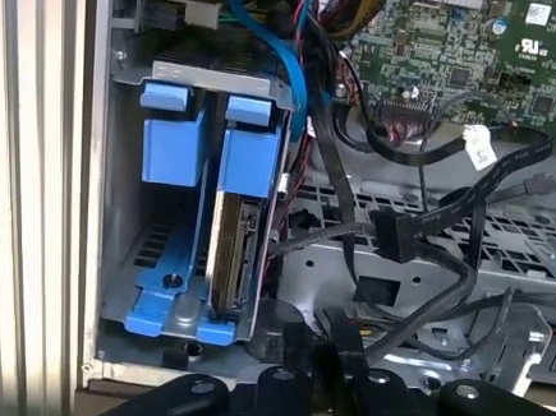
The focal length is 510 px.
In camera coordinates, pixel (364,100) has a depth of 32.0 cm.
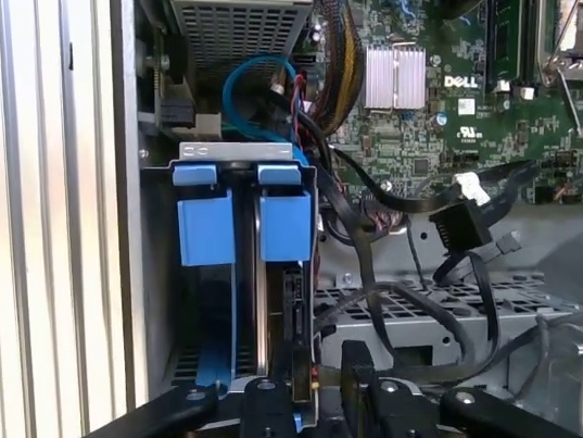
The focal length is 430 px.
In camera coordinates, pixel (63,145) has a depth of 30.5 cm.
